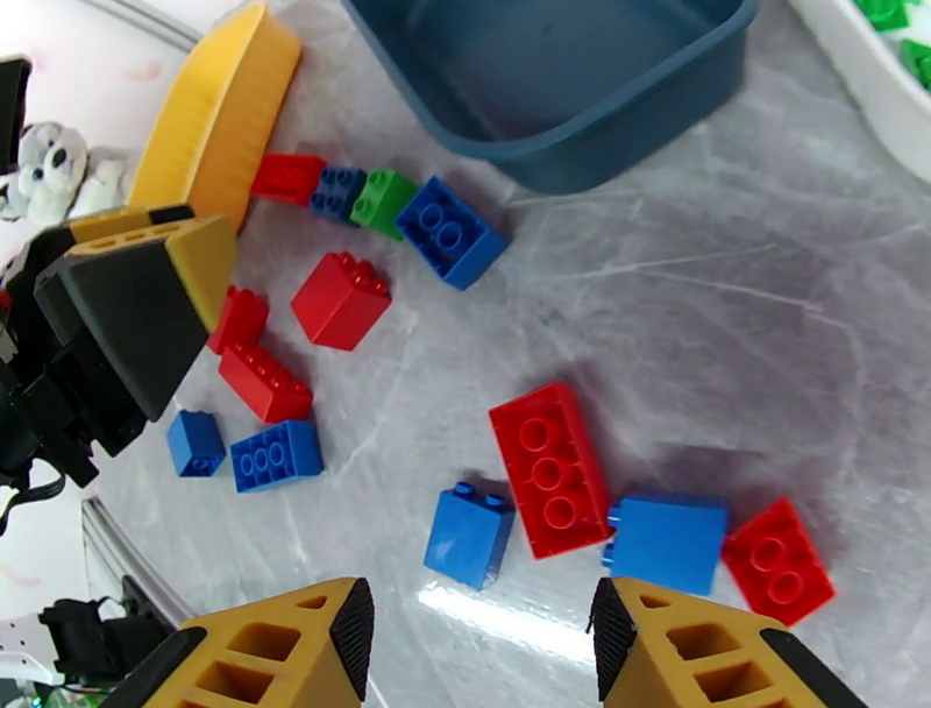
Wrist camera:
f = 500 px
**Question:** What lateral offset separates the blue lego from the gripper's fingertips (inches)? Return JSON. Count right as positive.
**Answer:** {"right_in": -0.2}

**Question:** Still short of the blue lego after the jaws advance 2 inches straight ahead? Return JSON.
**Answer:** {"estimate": true}

